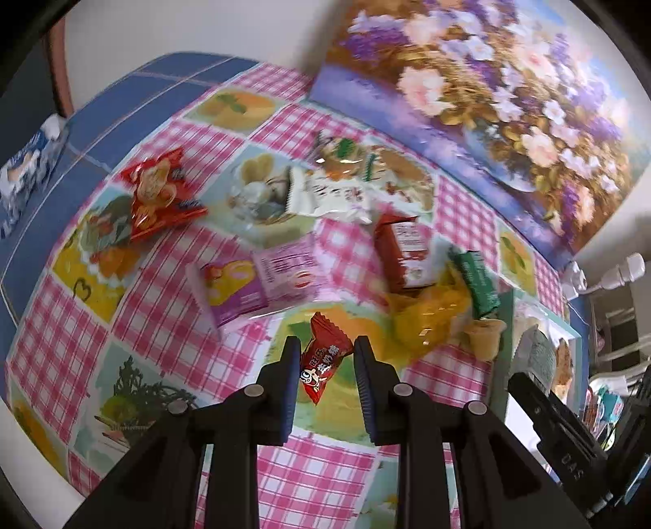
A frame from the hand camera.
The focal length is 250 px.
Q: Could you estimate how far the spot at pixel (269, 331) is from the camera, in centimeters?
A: It's roughly 18.5 centimeters from the lens.
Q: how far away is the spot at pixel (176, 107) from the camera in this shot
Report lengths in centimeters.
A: Approximately 24.9 centimeters.
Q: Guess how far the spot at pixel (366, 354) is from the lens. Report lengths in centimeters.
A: I'd say 9.9 centimeters.
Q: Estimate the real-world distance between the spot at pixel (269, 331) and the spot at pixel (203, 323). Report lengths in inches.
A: It's about 2.0 inches.
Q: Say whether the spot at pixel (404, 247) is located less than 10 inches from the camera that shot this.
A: Yes
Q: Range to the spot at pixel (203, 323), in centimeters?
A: 17.3 centimeters or so.
